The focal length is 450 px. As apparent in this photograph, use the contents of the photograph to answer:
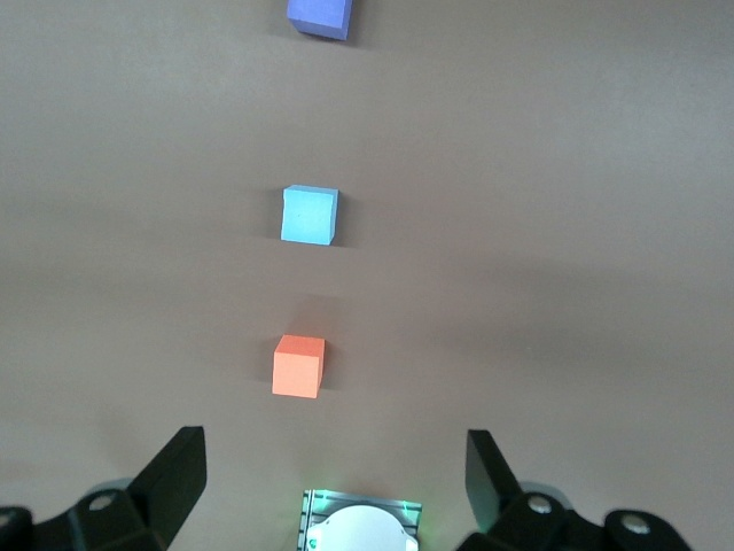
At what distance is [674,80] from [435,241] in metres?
0.344

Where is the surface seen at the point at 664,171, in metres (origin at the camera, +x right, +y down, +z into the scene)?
(0.375, -0.135, 0.560)

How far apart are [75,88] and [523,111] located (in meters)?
0.559

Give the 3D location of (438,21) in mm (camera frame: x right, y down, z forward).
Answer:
(81, -301, 518)

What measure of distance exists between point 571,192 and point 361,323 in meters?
0.329

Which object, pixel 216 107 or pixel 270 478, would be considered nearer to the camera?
pixel 216 107

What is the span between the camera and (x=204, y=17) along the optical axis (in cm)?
52.3

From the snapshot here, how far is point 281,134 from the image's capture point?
0.560 meters

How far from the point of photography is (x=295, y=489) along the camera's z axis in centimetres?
71.7

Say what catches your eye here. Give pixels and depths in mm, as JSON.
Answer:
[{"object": "brown worktop", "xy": [551, 230], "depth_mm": 586}, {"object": "orange block", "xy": [298, 367], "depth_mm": 589}]

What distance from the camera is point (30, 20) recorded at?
0.528 meters

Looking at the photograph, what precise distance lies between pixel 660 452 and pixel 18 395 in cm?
99.2

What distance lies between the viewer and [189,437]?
13.8cm

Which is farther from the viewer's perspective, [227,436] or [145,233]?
[227,436]

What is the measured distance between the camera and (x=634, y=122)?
21.43 inches

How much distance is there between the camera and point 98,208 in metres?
0.592

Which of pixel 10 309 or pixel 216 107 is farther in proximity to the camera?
pixel 10 309

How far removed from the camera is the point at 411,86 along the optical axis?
54.0cm
